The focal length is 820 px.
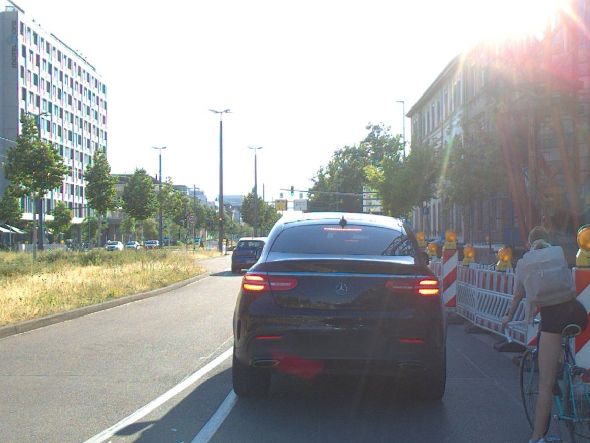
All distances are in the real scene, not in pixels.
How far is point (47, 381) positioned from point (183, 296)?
1188cm

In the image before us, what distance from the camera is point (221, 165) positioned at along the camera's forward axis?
7425 centimetres

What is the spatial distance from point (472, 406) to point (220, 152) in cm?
6757

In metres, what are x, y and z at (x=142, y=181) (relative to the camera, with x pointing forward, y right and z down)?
(50.52, -9.20, -2.30)

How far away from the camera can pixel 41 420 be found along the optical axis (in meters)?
6.98

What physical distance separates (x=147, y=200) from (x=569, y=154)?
38750 millimetres

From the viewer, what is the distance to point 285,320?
706 cm

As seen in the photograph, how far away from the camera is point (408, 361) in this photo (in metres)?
6.90

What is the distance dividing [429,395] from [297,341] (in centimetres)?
158

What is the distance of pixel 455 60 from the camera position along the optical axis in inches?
2005

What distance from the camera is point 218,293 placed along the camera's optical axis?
2192 cm

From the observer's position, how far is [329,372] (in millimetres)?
7281

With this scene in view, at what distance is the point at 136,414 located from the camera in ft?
23.3

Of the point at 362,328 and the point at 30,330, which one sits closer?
the point at 362,328

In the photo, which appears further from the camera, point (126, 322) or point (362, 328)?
point (126, 322)

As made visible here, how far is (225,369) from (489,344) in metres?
4.44

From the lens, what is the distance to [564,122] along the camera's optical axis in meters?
14.5

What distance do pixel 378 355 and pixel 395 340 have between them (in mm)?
190

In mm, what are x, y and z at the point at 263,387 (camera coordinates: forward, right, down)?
(7374, -283, 1421)

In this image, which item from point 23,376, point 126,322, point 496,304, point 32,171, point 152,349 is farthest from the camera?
point 32,171

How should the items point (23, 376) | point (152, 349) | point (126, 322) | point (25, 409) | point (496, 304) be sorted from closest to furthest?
point (25, 409) < point (23, 376) < point (152, 349) < point (496, 304) < point (126, 322)

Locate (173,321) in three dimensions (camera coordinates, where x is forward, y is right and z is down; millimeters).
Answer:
(14640, -2137, 1672)

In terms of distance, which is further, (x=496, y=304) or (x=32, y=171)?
(x=32, y=171)
